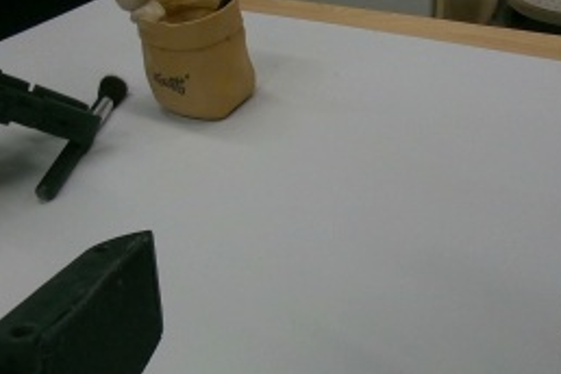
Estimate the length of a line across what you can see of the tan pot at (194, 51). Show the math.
Real size: about 7.7 cm
Edges: (144, 64), (244, 42)
Size in pixels = sqrt((244 - 144)^2 + (64 - 42)^2) = 102 px
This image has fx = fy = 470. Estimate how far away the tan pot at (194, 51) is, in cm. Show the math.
Distance from the camera = focal length * real size / size in pixels = 470 * 7.7 / 102 = 35.5 cm
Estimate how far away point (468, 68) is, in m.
0.39
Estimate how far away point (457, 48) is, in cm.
41.5
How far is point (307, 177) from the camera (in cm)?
30.5
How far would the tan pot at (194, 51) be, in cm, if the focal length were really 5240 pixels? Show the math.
Distance from the camera = focal length * real size / size in pixels = 5240 * 7.7 / 102 = 395.6 cm
